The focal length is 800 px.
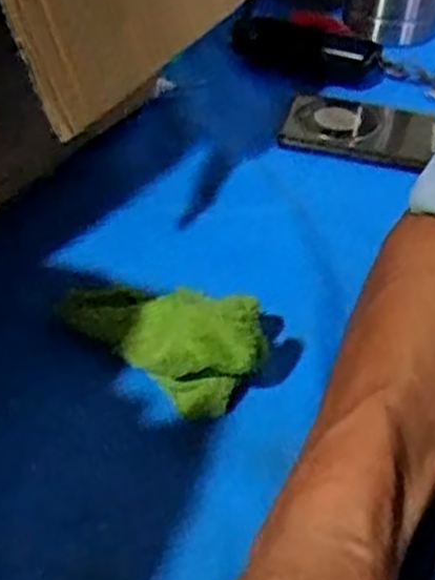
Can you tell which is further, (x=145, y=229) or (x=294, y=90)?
(x=294, y=90)

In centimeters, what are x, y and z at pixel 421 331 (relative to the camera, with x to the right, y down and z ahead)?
(8.2, 1.6, 33.8)

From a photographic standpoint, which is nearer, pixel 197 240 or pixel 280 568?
pixel 280 568

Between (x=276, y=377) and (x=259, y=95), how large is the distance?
0.880 ft

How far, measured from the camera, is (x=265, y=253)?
0.47 meters

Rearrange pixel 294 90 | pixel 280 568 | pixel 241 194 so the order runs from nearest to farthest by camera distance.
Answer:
pixel 280 568 → pixel 241 194 → pixel 294 90

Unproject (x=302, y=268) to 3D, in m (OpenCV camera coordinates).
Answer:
(0.047, -0.013, 0.459)

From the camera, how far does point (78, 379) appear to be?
15.01 inches

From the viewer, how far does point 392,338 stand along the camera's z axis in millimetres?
339

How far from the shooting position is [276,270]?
46.0 centimetres

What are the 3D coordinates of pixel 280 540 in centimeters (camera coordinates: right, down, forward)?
(2.0, 8.1, 26.9)

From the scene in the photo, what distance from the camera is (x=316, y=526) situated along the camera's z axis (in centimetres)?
26.7

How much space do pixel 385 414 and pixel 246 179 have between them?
9.69 inches

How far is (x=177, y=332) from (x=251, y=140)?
22.5 cm

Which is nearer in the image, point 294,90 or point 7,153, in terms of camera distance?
point 7,153

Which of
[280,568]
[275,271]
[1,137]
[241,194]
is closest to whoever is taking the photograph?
[280,568]

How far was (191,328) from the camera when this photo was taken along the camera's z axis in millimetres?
366

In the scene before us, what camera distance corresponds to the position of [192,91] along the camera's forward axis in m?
0.57

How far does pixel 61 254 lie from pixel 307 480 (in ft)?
0.71

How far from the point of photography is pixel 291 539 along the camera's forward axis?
26.6 centimetres

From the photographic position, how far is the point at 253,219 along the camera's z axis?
0.50 meters

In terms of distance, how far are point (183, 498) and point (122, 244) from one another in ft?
0.54

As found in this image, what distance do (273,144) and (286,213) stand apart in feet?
0.23
